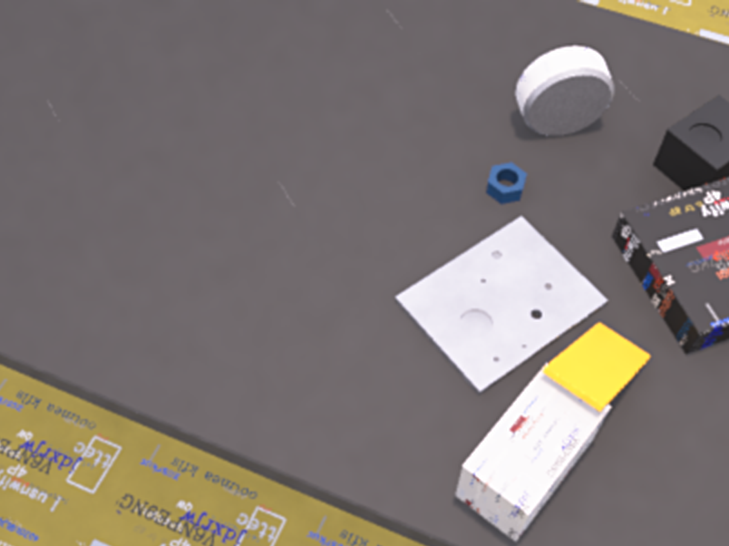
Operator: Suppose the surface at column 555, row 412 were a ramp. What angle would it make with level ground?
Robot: 0 deg
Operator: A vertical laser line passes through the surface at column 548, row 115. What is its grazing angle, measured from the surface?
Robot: 0 deg
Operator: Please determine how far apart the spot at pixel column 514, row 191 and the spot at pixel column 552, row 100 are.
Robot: 9 cm
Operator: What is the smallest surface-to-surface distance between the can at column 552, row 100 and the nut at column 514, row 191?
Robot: 4 cm
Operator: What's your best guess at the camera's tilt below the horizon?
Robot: 57 deg
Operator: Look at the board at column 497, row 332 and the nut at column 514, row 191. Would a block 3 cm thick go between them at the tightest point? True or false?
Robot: False
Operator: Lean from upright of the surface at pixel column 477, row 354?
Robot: 90 deg
